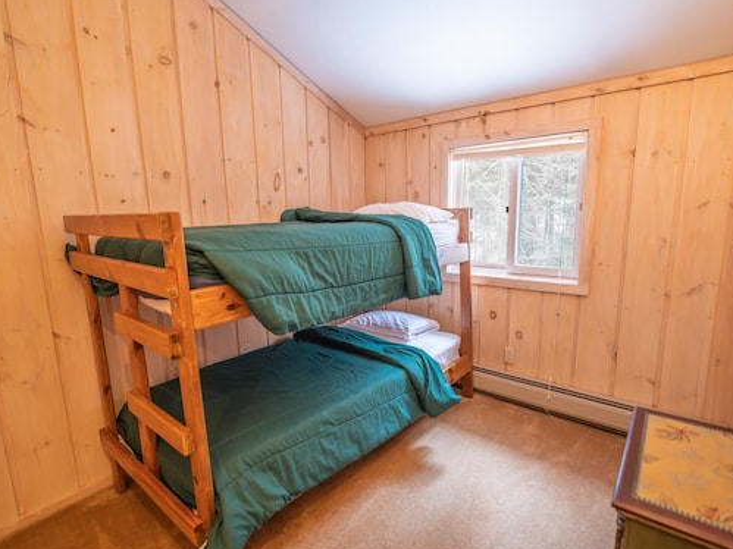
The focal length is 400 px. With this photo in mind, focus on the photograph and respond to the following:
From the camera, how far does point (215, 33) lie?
2.18 meters

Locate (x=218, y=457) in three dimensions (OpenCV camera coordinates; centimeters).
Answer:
(-51, 63, 140)

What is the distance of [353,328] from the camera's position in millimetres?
2792

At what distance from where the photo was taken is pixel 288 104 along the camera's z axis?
257cm

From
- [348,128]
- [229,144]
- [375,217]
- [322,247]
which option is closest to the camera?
[322,247]

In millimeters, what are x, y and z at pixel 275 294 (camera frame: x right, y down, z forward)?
(-298, 67, 1347)

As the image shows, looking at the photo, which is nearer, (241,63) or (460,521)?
(460,521)

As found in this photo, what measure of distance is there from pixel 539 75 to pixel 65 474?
10.0 ft

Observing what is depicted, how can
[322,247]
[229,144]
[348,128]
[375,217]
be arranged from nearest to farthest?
[322,247]
[375,217]
[229,144]
[348,128]

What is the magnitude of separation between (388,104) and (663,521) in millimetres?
2649

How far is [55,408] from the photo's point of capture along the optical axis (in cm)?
181

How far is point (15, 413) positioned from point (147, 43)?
172 cm

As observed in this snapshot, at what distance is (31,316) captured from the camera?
1.73 meters

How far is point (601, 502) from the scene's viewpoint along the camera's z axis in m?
1.65

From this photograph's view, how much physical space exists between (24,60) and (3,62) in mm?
65

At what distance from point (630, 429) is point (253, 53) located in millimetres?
2545

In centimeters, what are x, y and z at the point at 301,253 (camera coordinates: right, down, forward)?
(-23, -8, 146)

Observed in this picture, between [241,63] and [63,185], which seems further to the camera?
[241,63]

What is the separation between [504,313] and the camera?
102 inches

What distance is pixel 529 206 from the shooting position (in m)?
2.50

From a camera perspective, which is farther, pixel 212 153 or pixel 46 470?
pixel 212 153

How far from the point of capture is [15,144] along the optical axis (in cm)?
165

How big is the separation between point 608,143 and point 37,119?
2662 millimetres
